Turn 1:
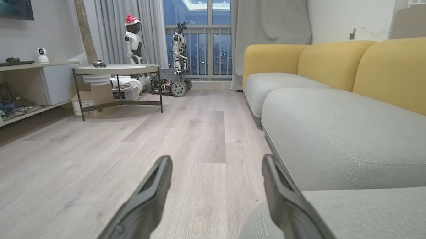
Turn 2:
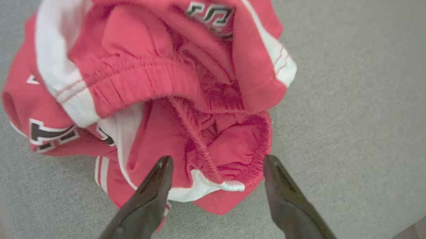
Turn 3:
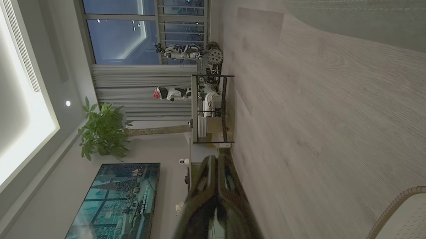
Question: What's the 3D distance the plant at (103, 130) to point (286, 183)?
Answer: approx. 2.87 metres

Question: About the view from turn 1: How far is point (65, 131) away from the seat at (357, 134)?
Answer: approx. 1.93 metres

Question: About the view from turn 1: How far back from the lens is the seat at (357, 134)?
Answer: approx. 0.68 metres

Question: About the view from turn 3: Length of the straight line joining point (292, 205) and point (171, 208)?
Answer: approx. 1.64 metres

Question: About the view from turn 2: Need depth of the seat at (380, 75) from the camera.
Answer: approx. 0.38 metres

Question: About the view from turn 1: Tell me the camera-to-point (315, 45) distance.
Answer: approx. 2.29 metres

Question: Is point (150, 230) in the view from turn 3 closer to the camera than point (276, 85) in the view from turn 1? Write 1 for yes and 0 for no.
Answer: 0

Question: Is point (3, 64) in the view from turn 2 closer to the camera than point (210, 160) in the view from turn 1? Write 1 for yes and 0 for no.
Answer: 1

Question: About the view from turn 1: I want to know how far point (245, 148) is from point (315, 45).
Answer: approx. 1.49 metres

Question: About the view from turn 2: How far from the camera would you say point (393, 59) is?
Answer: approx. 0.40 metres

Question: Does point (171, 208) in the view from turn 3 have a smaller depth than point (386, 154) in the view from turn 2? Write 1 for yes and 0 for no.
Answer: 0

